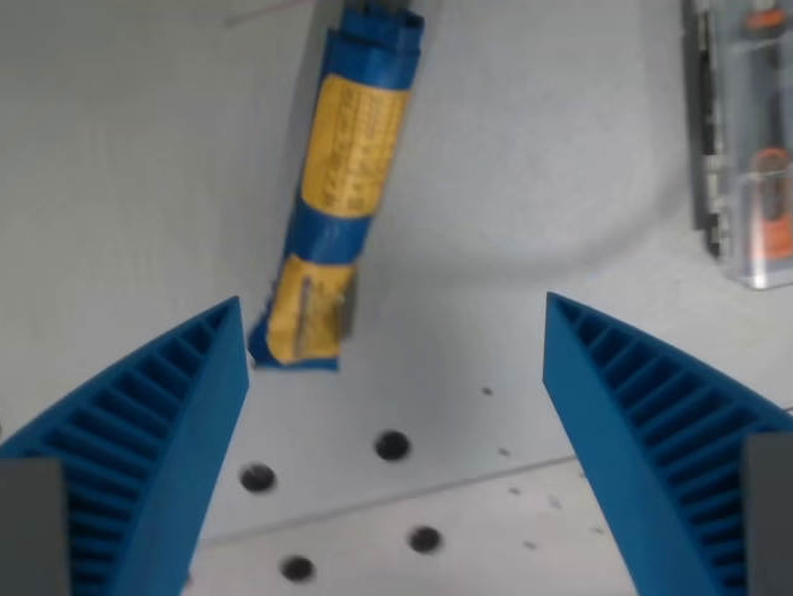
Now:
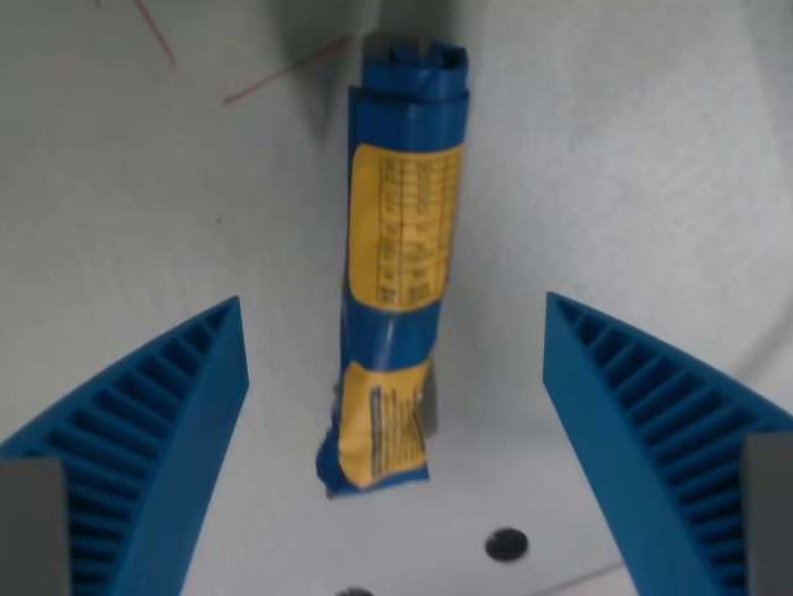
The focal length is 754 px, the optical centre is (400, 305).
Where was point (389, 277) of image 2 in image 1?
[333, 185]
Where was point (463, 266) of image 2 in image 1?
[396, 198]
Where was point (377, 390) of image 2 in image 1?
[308, 279]
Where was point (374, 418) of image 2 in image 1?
[302, 304]
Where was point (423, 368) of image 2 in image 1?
[348, 271]
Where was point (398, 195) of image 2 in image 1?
[352, 120]
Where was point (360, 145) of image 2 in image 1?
[329, 74]
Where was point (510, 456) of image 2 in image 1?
[408, 368]
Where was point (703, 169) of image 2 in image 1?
[595, 154]
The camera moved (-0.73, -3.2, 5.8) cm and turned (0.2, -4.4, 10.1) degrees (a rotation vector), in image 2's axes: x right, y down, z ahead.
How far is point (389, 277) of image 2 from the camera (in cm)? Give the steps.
In image 1: (333, 185)
Lens distortion: small
Corrected for the turn = (333, 185) rotated by (-0.2, 4.4, -10.1) degrees = (371, 197)
Disparity in y = 197 - 277 = -80 px
Pixels from centre = 197 - 305 = -108 px
Depth = (focal length · move down - pixels from centre · move ahead) / disparity = (754 · (-3.2) - (-108) · 5.8) / (-80) = (-2412.8 - (-626.4)) / (-80) = -1786.4 / (-80) = 22.3 cm
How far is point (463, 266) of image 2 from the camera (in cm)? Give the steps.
In image 1: (396, 198)
Lens distortion: small
Corrected for the turn = (396, 198) rotated by (-0.2, 4.4, -10.1) degrees = (435, 198)
Disparity in y = 198 - 266 = -68 px
Pixels from centre = 198 - 305 = -107 px
Depth = (focal length · move down - pixels from centre · move ahead) / disparity = (754 · (-3.2) - (-107) · 5.8) / (-68) = (-2412.8 - (-620.6)) / (-68) = -1792.2 / (-68) = 26.4 cm
